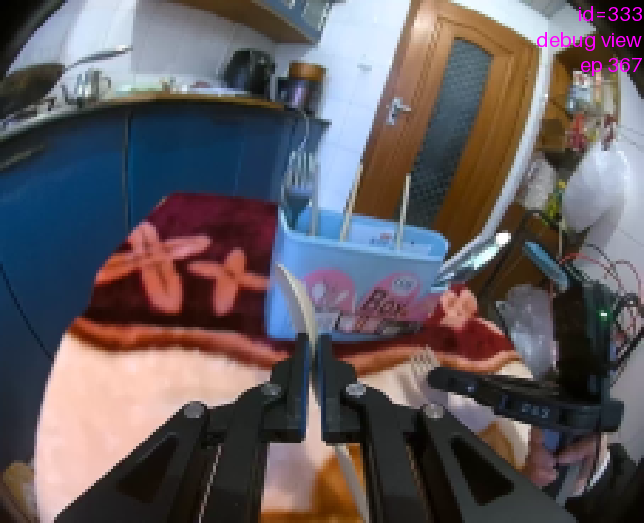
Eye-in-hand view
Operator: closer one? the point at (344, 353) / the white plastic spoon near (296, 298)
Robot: white plastic spoon near (296, 298)
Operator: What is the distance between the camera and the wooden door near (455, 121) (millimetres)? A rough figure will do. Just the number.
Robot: 1029
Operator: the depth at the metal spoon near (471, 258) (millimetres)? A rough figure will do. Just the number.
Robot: 236
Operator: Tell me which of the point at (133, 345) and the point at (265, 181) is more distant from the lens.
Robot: point at (265, 181)
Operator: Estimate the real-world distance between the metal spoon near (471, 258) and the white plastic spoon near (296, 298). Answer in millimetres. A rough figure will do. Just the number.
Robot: 215
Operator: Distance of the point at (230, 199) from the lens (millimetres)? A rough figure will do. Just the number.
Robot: 447
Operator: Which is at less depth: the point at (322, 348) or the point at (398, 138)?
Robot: point at (322, 348)
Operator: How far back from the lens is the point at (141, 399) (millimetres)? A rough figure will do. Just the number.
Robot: 135
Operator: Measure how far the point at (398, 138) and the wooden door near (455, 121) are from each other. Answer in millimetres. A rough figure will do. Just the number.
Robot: 367
